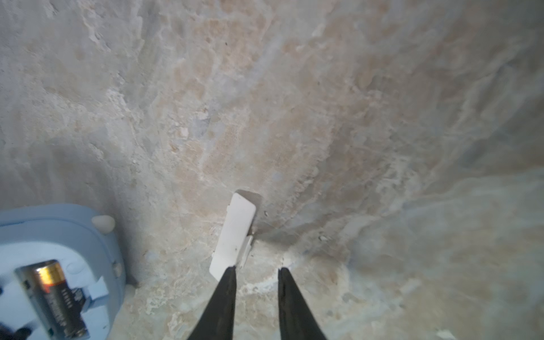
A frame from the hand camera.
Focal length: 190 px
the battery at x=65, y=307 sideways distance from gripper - left: 116 millimeters
